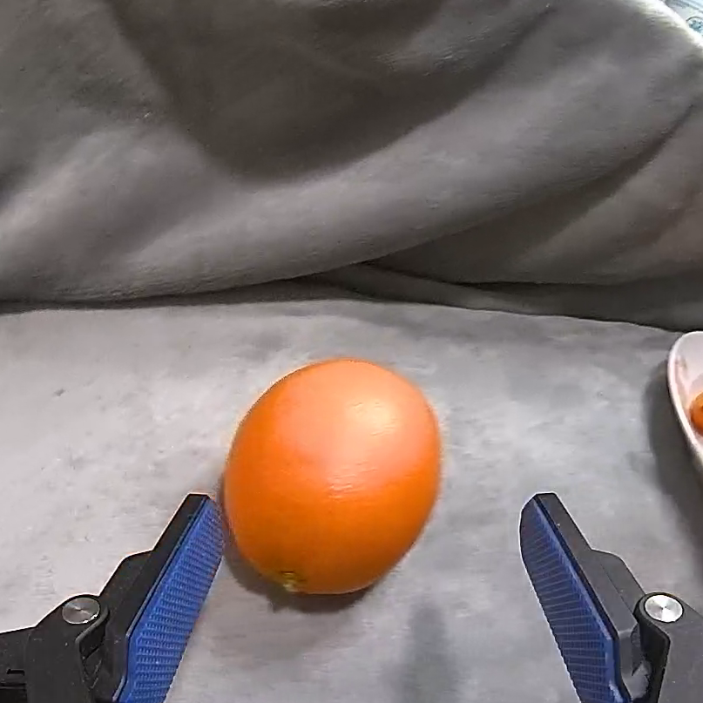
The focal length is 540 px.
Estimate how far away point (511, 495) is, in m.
0.210
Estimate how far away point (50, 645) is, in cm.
6.2
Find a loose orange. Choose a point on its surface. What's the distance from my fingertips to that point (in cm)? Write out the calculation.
Where the fingertips would meet: at (371, 502), depth ≈ 13.1 cm
Loose orange: at (331, 477), depth ≈ 13.5 cm
Ahead = object depth - fingertip depth = 13.5 - 13.1 = 0.4 cm
Right of the fingertips ≈ -1.0 cm
Down from the fingertips ≈ -0.5 cm
Straight-line distance = sqrt(ahead^2 + right^2 + down^2) = sqrt(0.4^2 + (-1.0)^2 + (-0.5)^2) = 1.2 cm
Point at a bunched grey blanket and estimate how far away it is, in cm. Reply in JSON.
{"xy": [253, 133], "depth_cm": 20.7}
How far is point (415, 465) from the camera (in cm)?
14.9
